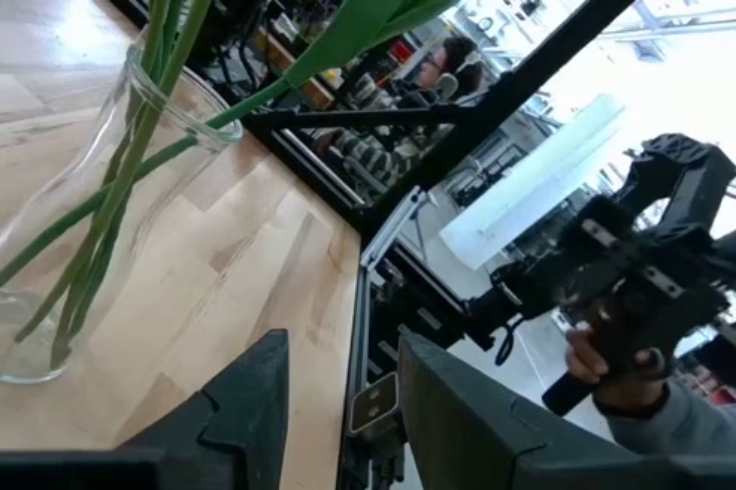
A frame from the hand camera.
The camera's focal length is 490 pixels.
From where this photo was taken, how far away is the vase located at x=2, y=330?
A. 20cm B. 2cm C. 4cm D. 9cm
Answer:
A. 20cm
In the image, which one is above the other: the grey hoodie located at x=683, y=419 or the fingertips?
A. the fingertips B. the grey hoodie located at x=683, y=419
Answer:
A. the fingertips
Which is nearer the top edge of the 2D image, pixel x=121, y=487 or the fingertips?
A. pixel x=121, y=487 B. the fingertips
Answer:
B. the fingertips
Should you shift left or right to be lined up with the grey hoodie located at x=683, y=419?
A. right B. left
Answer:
A. right
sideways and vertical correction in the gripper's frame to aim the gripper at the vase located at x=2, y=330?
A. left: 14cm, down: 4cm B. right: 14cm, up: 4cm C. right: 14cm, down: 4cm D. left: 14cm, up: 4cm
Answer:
A. left: 14cm, down: 4cm
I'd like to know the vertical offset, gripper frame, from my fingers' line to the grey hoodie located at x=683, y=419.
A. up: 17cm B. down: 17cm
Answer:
B. down: 17cm
